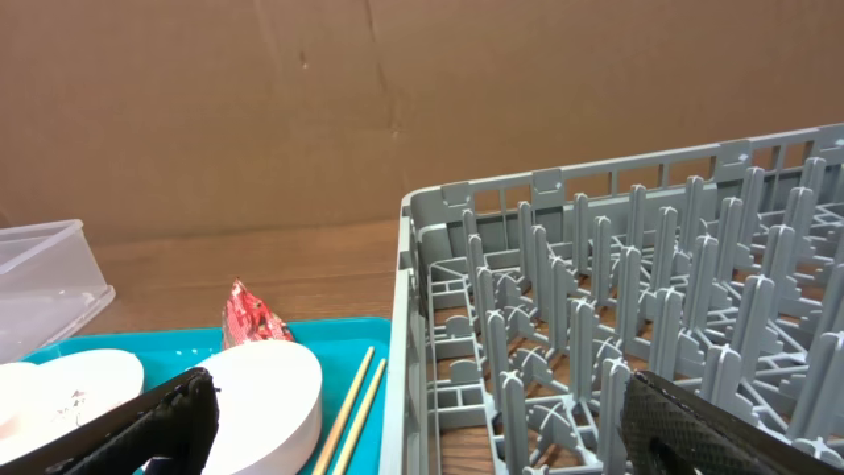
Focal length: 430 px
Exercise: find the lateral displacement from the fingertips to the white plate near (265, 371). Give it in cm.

left: 12

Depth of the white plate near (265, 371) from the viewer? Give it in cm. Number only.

34

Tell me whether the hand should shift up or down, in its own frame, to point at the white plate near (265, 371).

down

